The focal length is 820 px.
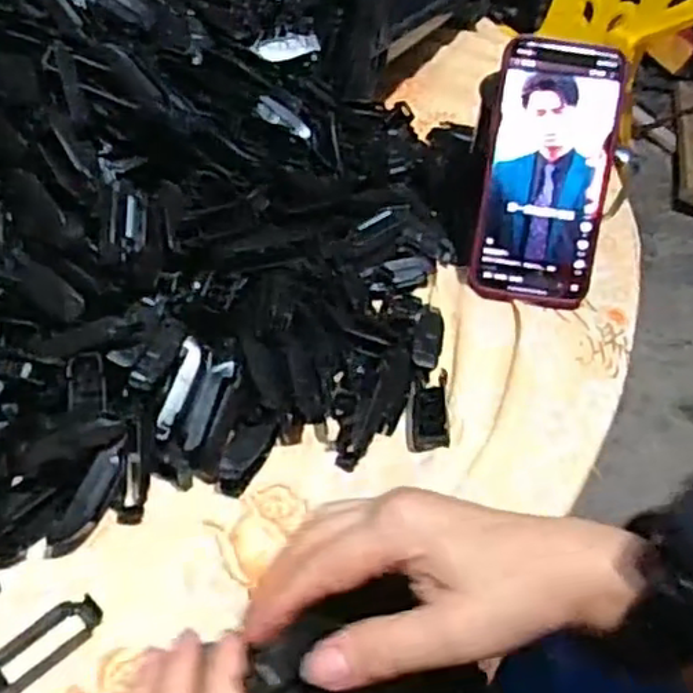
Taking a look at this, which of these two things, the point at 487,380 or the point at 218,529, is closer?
the point at 218,529

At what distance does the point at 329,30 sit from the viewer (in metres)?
0.555

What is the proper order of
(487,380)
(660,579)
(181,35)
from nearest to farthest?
(660,579)
(487,380)
(181,35)

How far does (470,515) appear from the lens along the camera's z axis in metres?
0.319

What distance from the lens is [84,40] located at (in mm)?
428

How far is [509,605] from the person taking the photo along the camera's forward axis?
11.88 inches

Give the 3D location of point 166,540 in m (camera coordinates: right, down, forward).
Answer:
(-0.083, 0.089, 0.390)

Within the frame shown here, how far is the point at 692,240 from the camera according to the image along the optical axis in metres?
2.098

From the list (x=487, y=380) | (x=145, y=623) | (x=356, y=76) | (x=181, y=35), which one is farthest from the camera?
(x=356, y=76)

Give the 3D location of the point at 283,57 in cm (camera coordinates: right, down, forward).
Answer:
(-4.1, -18.8, 51.9)

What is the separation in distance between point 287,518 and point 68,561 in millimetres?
99

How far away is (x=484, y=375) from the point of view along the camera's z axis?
0.468 meters

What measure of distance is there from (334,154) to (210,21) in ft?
0.423

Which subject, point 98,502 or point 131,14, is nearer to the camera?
point 98,502

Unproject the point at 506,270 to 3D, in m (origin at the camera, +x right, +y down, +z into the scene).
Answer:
(0.102, -0.049, 0.516)

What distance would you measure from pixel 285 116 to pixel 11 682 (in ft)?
1.095

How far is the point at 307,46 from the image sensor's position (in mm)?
525

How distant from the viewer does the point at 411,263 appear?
0.513 m

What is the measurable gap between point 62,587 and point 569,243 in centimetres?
34.6

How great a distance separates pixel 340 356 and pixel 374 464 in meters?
0.065

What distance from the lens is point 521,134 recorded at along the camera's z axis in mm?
496

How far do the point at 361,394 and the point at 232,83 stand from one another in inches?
8.52

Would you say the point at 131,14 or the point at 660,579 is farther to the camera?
the point at 131,14
